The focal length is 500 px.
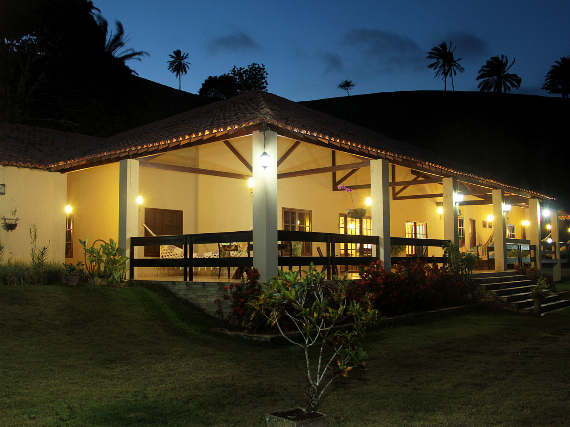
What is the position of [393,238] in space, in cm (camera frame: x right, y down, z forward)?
(243, 55, 1121)

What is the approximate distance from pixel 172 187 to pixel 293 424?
10.2 metres

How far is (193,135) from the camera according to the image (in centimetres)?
870

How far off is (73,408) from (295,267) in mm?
9356

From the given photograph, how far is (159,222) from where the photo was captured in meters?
12.9

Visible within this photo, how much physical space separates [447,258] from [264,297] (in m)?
8.55

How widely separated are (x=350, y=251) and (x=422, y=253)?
3.20 m

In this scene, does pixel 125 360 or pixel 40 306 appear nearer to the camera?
pixel 125 360

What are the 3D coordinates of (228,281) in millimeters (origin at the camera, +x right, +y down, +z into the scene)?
(-1099, 1324, 9824)

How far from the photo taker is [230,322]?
8.37 m

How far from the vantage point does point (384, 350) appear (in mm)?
7076

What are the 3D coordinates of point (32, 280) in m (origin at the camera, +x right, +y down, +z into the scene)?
(-4.89, 1.29, 9.82)

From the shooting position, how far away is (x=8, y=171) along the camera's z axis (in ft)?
36.3

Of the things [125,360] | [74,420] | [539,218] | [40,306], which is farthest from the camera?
[539,218]

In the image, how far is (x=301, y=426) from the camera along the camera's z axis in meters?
3.62

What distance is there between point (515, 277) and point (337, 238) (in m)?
7.87

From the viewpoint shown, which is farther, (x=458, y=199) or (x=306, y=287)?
(x=458, y=199)

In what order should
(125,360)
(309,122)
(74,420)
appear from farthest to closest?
(309,122)
(125,360)
(74,420)

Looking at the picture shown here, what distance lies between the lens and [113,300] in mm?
8810

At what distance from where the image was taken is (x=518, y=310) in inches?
461

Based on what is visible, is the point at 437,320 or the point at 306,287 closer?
the point at 306,287

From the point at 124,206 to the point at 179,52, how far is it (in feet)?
237

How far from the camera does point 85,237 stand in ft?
43.3
